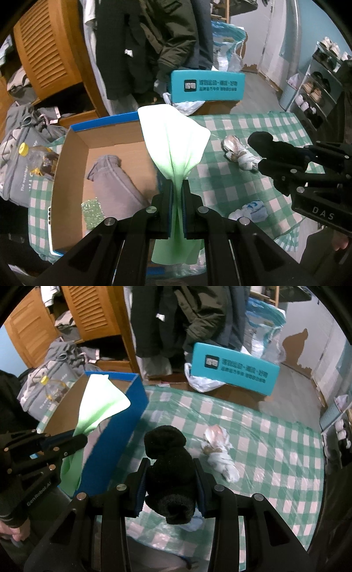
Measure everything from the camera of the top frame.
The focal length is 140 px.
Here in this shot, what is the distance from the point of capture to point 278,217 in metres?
0.235

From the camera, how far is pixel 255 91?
1.185 meters

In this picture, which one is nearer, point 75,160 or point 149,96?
point 75,160

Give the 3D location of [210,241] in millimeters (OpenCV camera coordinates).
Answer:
(17, 45, 52)

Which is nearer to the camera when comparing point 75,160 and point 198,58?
point 75,160

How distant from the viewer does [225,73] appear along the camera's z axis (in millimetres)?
476

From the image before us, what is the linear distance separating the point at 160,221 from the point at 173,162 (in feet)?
0.200

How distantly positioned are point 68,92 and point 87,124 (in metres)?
0.867

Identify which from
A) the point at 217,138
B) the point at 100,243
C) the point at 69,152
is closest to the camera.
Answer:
the point at 100,243

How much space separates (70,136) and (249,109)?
1.216 meters

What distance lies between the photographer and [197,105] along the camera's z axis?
0.535 m

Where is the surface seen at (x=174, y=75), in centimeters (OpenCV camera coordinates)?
(-0.2, -27.8, 45.7)

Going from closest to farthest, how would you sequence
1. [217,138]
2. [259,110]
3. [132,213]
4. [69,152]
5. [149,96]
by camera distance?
1. [132,213]
2. [69,152]
3. [217,138]
4. [149,96]
5. [259,110]

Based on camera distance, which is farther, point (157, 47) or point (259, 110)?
point (259, 110)

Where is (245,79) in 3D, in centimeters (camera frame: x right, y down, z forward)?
(85.2, -82.4, 131.5)

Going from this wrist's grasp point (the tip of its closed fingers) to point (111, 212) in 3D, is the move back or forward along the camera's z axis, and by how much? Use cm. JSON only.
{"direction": "forward", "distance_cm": 9.6}

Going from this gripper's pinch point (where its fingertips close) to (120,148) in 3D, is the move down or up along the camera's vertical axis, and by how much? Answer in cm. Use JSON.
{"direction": "up", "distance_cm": 3.2}

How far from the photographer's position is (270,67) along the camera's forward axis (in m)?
1.207

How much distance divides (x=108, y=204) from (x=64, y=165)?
14.3 cm

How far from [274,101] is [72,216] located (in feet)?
5.712

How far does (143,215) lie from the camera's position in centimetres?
7.4

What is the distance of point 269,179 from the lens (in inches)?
12.20

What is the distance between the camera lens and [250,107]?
1.027 meters

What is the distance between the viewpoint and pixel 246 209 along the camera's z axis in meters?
0.232

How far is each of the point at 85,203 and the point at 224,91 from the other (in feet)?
2.115

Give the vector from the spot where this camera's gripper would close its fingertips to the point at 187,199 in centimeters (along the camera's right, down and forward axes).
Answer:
(0.9, 0.2, -3.9)

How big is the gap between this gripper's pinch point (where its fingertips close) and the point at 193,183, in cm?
17.5
